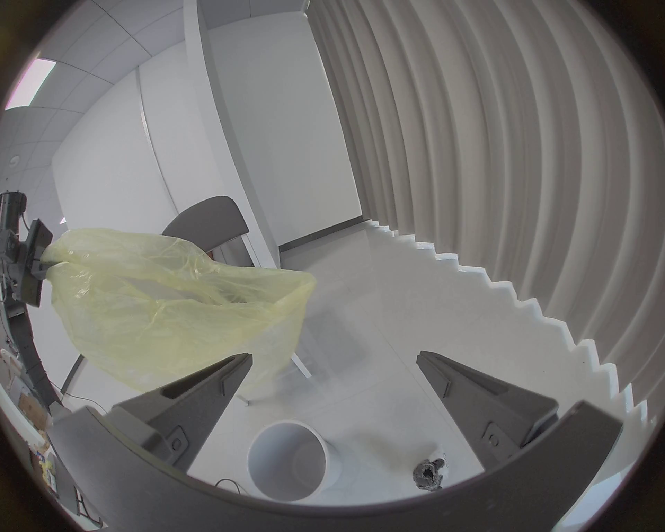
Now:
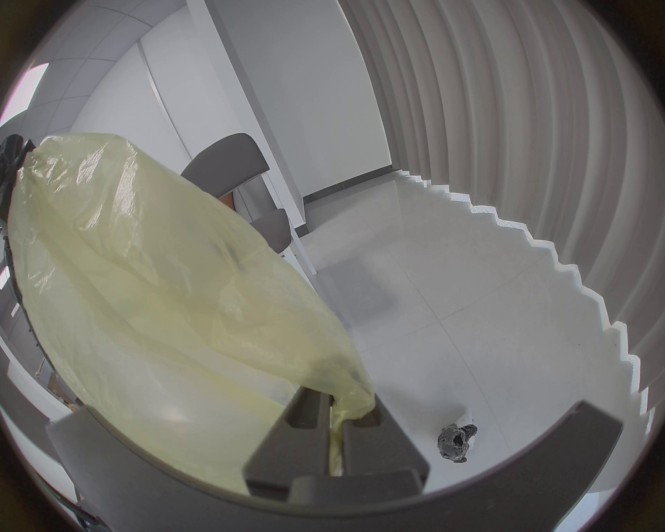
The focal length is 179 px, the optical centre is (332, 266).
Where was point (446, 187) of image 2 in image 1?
[412, 237]
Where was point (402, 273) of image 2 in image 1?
[372, 324]
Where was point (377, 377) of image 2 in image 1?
[354, 423]
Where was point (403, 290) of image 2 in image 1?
[374, 340]
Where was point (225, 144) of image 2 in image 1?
[209, 206]
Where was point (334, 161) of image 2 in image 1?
[309, 212]
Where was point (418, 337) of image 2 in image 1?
[390, 384]
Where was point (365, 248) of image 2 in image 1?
[338, 300]
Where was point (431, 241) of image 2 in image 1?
[398, 291]
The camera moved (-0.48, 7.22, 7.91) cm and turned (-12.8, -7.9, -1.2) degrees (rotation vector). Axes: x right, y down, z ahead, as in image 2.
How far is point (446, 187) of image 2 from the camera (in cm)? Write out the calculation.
Same point in image 1: (412, 237)
Lens distortion: too large to triangulate
Depth ≈ 130.2 cm
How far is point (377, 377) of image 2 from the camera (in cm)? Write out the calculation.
Same point in image 1: (354, 423)
Lens distortion: too large to triangulate
Depth ≈ 53.7 cm
